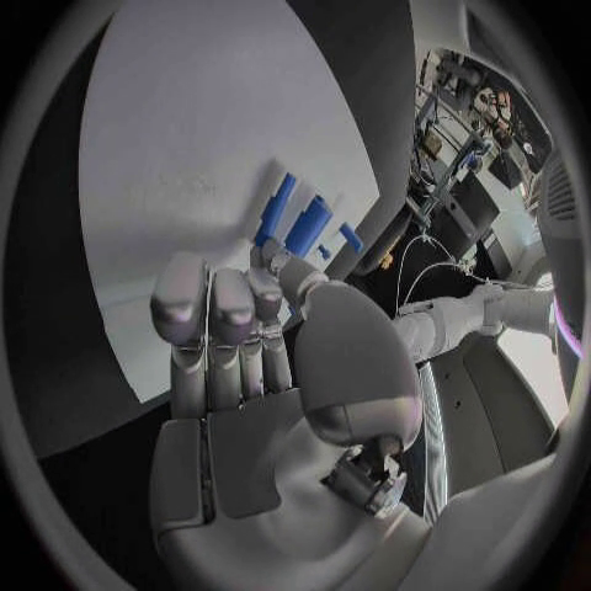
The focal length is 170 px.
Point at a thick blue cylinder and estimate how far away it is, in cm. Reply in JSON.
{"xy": [310, 222], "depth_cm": 14.0}
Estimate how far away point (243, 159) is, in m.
0.09
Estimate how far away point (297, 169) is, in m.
0.12
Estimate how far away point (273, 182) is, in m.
0.12
